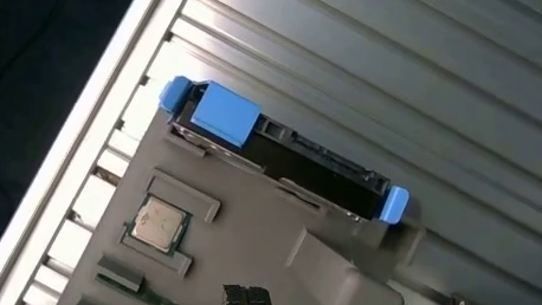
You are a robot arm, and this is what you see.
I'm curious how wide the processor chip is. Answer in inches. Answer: Approximately 1.4 inches.
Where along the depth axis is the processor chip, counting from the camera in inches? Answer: 13.7 inches or so.
